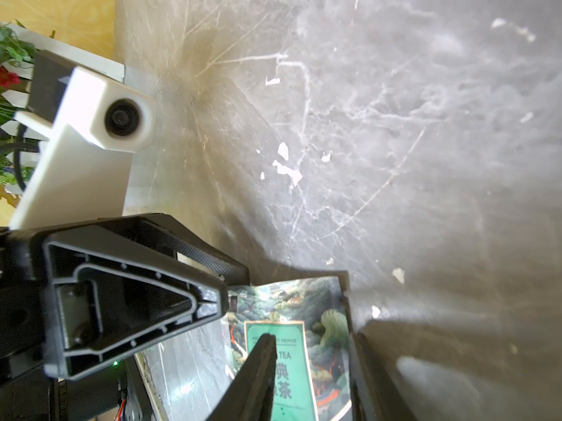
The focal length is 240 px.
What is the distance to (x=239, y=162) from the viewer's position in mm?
162

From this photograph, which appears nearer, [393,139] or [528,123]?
[528,123]

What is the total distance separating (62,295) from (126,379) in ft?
1.059

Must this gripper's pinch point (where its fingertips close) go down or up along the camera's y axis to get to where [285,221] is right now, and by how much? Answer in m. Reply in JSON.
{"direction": "up", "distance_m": 0.046}

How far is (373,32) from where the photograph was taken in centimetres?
9.0

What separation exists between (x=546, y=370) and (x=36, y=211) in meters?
0.210

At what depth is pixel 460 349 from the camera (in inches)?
2.67

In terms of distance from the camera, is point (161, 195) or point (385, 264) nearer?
point (385, 264)

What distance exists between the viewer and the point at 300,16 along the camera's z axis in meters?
0.120

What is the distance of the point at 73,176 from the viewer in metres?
0.142

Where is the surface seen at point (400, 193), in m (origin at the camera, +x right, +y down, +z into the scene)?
(0.044, -0.006, 0.082)

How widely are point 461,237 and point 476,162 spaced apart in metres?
0.022

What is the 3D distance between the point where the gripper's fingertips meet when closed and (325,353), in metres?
0.012

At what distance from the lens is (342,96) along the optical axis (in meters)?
0.101

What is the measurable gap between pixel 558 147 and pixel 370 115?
56mm

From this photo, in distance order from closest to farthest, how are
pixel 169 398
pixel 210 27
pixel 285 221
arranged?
1. pixel 285 221
2. pixel 210 27
3. pixel 169 398

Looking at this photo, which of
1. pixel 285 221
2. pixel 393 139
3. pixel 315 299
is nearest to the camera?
pixel 393 139

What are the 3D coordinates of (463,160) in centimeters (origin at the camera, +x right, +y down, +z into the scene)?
(5.7, -1.5, 6.7)

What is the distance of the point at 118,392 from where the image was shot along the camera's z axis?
0.352 m

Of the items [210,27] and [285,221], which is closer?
[285,221]

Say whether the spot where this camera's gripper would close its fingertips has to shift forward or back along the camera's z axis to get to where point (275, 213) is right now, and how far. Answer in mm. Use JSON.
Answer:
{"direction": "forward", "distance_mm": 40}

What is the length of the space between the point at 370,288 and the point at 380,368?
0.027 meters

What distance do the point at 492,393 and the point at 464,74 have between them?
8.9 cm

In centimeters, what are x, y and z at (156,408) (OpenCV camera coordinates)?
(-14.6, 22.0, 30.1)

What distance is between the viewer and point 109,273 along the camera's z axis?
13.1 cm

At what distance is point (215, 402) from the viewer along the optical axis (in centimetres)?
18.9

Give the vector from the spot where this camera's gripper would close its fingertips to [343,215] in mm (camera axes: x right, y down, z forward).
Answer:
(16, -49, 6)
